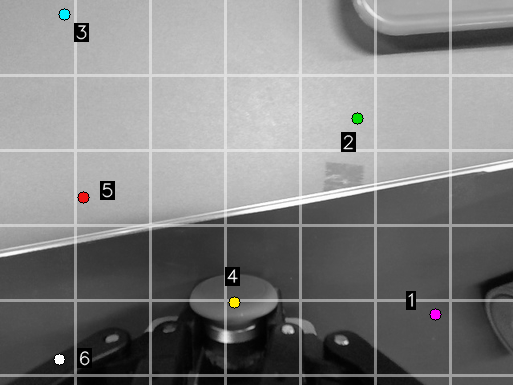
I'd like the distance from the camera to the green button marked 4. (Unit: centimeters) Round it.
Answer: around 13cm
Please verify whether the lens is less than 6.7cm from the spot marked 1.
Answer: no
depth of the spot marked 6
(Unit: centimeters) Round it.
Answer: around 10cm
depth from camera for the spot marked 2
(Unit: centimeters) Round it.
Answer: around 23cm
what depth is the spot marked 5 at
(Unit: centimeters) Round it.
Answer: around 21cm
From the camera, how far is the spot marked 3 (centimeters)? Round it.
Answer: around 20cm
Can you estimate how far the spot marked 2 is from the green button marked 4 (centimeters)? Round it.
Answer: around 16cm
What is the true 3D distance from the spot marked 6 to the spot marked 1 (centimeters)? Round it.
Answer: around 17cm
